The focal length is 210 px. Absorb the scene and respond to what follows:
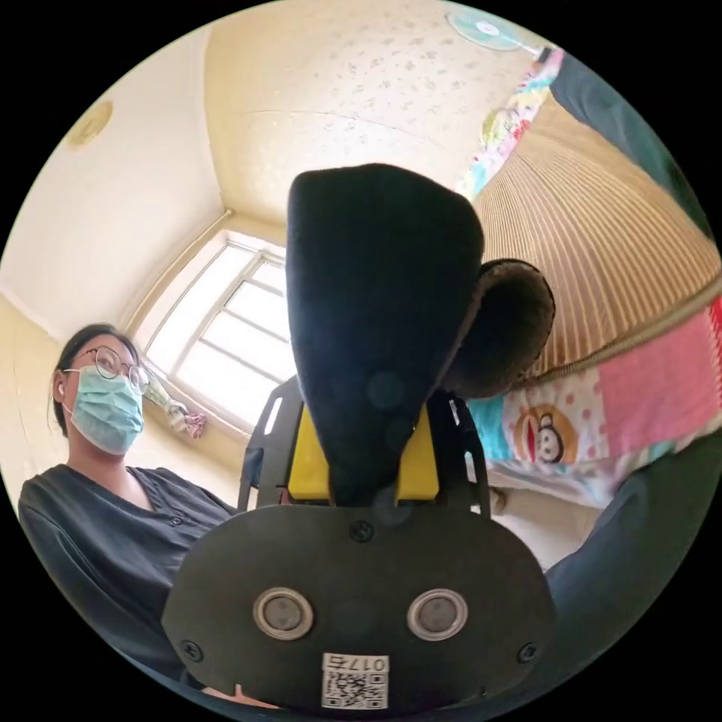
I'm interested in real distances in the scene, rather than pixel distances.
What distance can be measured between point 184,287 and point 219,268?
0.47 meters

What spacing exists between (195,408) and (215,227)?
6.838 feet

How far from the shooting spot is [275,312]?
1.99 m

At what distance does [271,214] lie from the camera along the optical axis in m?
1.92

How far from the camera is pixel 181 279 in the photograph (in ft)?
5.57

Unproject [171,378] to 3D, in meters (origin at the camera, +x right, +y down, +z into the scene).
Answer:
(-1.811, 0.092, 1.521)

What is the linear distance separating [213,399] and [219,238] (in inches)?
75.29

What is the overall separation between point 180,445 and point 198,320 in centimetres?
126.2

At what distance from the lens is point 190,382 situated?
160.8cm

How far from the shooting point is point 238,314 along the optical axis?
187.6 cm

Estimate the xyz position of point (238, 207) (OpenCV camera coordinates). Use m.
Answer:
(-1.529, -1.975, 1.871)

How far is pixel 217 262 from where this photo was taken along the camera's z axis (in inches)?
79.10

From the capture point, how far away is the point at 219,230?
185.6 centimetres

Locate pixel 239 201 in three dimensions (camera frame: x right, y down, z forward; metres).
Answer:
(-1.474, -1.990, 1.800)

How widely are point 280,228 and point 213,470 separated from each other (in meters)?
2.56

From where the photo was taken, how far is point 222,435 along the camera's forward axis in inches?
58.75

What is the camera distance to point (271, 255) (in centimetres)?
211.4
